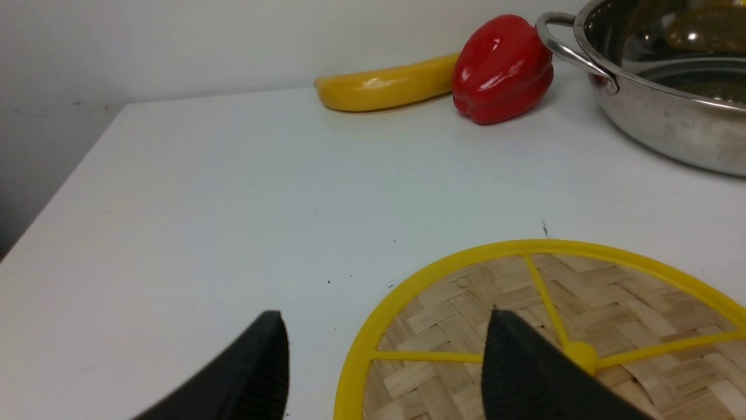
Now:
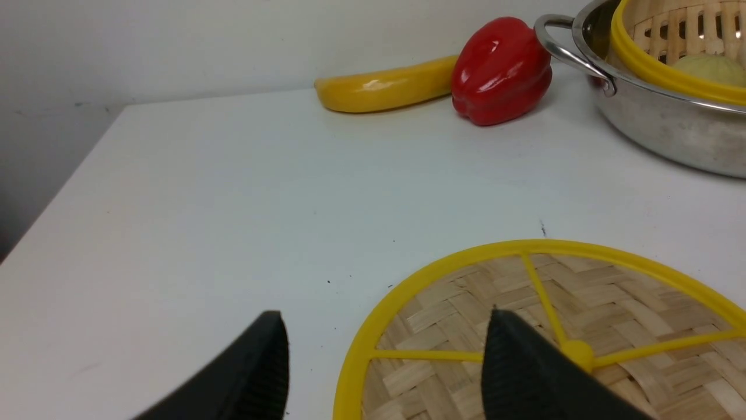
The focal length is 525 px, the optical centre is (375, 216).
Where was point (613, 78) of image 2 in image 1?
[615, 76]
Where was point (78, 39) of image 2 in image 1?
[77, 37]
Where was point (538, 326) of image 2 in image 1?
[540, 327]
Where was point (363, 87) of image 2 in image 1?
[364, 86]
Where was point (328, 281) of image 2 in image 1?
[329, 281]
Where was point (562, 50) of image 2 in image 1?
[563, 48]
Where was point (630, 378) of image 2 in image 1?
[634, 379]
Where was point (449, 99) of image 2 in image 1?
[449, 97]
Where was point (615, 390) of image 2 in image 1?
[618, 392]
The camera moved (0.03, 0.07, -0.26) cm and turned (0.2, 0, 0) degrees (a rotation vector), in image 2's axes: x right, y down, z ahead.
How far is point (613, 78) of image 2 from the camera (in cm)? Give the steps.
In image 1: (615, 76)
Lens distortion: small
With the camera's turn undone = (615, 76) rotated by (-0.2, 0, 0) degrees = (615, 78)
Disparity in x = 615 - 613 = 2 px, too small to triangulate
Depth by eye: about 36.2 cm
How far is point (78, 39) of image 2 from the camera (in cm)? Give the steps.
In image 1: (77, 37)
Lens distortion: small
With the camera's turn undone = (77, 37) rotated by (-0.2, 0, 0) degrees = (77, 39)
Disparity in x = 77 - 78 = -1 px, too small to triangulate
Depth by eye: about 49.3 cm
